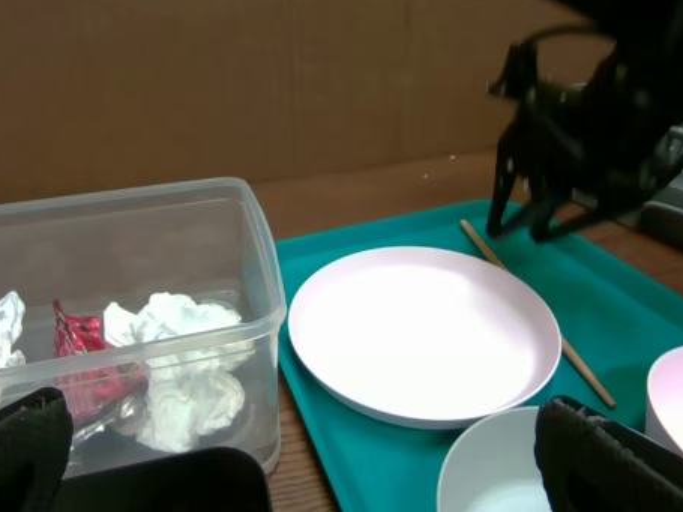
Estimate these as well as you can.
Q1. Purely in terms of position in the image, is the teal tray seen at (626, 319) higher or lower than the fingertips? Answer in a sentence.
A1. In the image, the teal tray seen at (626, 319) appears higher than the fingertips.

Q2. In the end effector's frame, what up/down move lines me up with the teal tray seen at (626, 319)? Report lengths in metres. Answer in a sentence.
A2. For the arm to point straight at the teal tray seen at (626, 319), its up/down shift in gripper coordinates is 0.141 metres down.

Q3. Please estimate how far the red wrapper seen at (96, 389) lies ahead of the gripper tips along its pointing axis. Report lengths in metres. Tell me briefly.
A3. 0.100 metres more.

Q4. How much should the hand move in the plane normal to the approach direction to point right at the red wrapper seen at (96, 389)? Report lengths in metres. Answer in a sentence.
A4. The sideways and vertical offset from the gripper's axis to the red wrapper seen at (96, 389) is 0.095 metres left and 0.086 metres down.

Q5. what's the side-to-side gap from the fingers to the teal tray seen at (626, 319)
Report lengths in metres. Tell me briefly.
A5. 0.244 metres right, more or less.

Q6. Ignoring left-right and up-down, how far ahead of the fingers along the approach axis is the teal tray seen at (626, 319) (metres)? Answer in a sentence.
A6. The teal tray seen at (626, 319) is 0.234 metres ahead.

